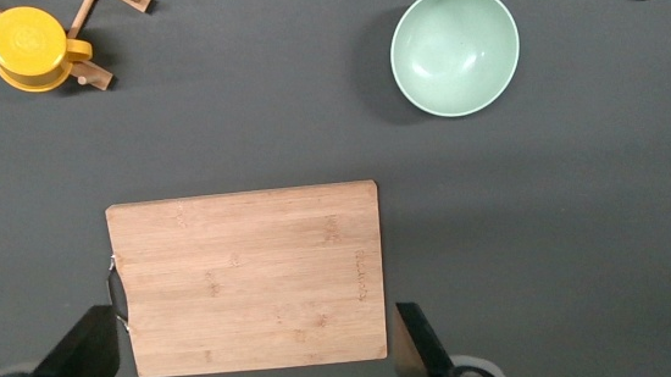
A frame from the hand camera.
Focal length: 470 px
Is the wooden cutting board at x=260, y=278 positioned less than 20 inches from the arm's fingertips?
Yes.

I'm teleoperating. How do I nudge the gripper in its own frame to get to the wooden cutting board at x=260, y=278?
0.9 inches to the left, 5.1 inches down, 16.4 inches forward.

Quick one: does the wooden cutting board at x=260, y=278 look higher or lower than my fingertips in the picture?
Higher.

